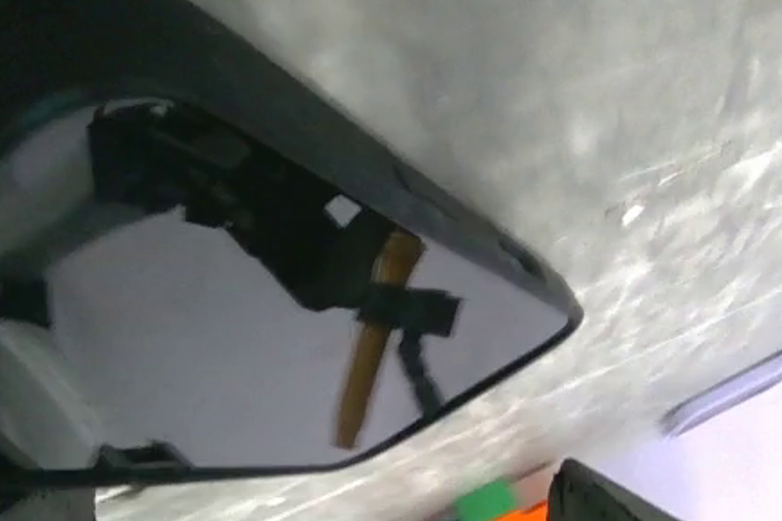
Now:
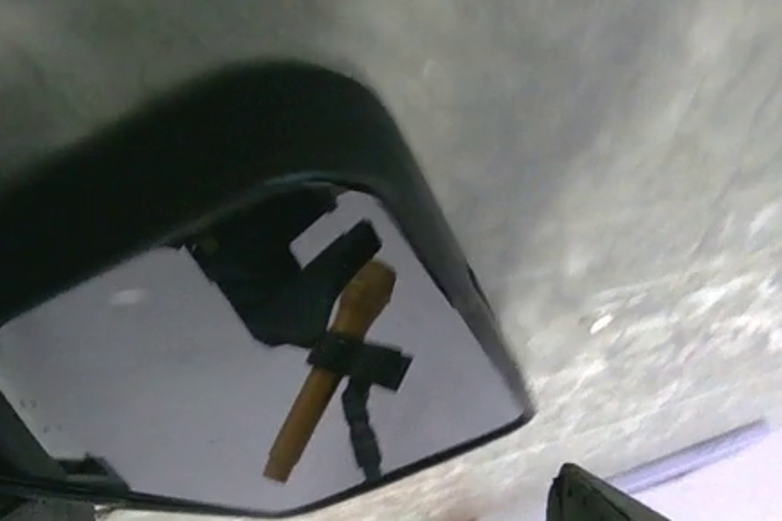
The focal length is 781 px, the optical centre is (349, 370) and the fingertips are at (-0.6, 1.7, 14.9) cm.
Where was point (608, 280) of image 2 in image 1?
[627, 158]
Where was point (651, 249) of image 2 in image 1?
[669, 113]
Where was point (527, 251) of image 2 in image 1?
[515, 130]
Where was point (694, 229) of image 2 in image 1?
[715, 81]
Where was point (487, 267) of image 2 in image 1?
[473, 156]
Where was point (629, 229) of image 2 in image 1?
[636, 88]
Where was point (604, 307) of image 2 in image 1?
[631, 193]
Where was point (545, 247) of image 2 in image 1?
[537, 123]
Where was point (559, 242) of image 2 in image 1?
[554, 113]
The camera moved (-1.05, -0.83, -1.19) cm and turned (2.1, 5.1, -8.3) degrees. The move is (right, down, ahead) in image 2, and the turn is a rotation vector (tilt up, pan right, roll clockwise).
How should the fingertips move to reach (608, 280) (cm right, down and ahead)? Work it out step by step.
In image 1: (627, 158)
Lens distortion: small
Corrected for the turn = (627, 158) rotated by (-2.1, -5.1, 8.3) degrees = (574, 230)
Shift in y = 230 - 280 = -50 px
Pixels from centre = 230 - 370 = -140 px
Depth = (focal length · move down - pixels from centre · move ahead) / shift = (781 · (-0.83) - (-140) · (-1.19)) / (-50) = (-648.23 - 166.6) / (-50) = -814.83 / (-50) = 16.3 cm
Right of the camera = (x - centre x) · depth / focal length = (608 - 349) · 16.3 / 781 = 5.4 cm
Down from the camera = (y - centre y) · depth / focal length = (280 - 370) · 16.3 / 781 = -1.9 cm
Offset = (right, down, depth) - fingertips = (5.4, -1.9, 16.3) - (-0.6, 1.7, 14.9) = (6.0, -3.6, 1.4) cm
Would the fingertips close on that exact spot? no
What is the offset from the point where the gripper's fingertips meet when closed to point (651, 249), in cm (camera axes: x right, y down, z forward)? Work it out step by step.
In image 1: (669, 113)
Lens distortion: small
Corrected for the turn = (669, 113) rotated by (-2.1, -5.1, 8.3) degrees = (618, 194)
Shift in y = 194 - 249 = -55 px
Pixels from centre = 194 - 370 = -176 px
Depth = (focal length · move down - pixels from centre · move ahead) / shift = (781 · (-0.83) - (-176) · (-1.19)) / (-55) = (-648.23 - 209.44) / (-55) = -857.67 / (-55) = 15.6 cm
Right of the camera = (x - centre x) · depth / focal length = (651 - 349) · 15.6 / 781 = 6.0 cm
Down from the camera = (y - centre y) · depth / focal length = (249 - 370) · 15.6 / 781 = -2.4 cm
Offset = (right, down, depth) - fingertips = (6.0, -2.4, 15.6) - (-0.6, 1.7, 14.9) = (6.6, -4.1, 0.7) cm
Would the fingertips close on that exact spot? no
